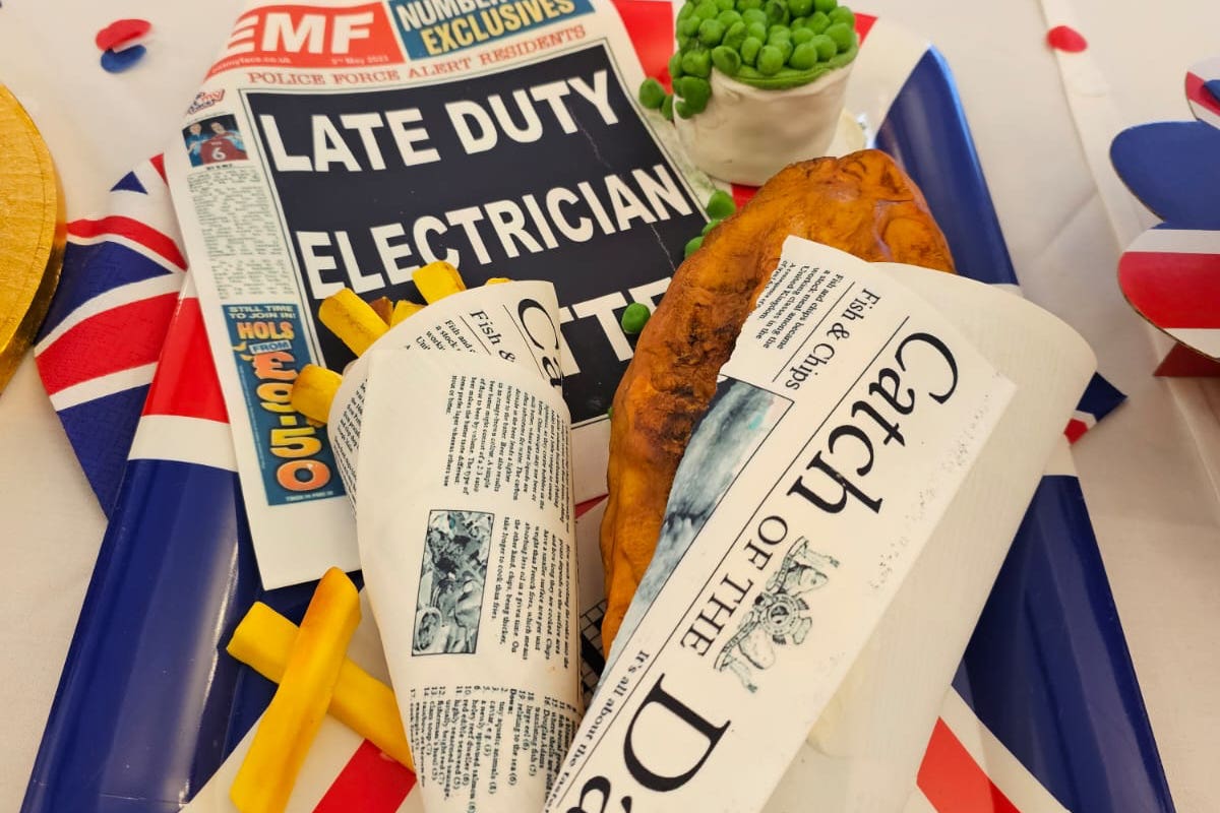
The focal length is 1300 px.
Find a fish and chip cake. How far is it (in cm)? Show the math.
Position in the image: (715, 322)
Edge pixels: (602, 640), (872, 150)
Size in pixels = sqrt((872 - 602)^2 + (640 - 150)^2) = 559 px
True size ≈ 21.0 cm
Depth = focal length * true size / size in pixels = 1300 * 21.0 / 559 = 48.8 cm
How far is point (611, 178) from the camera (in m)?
0.641
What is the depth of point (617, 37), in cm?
69.3
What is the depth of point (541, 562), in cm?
44.9
